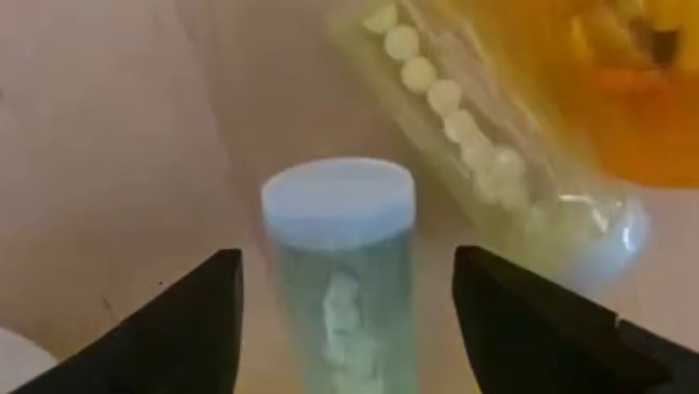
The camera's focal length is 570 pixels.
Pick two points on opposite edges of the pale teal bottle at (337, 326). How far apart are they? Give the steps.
Actual size ~ 2.4 cm
Opposite edges: (292, 327), (412, 325)
Size in the image = sqrt((412 - 292)**2 + (327 - 325)**2) = 120 px
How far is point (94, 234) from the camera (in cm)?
11.0
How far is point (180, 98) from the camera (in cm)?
10.5
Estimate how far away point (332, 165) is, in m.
0.107
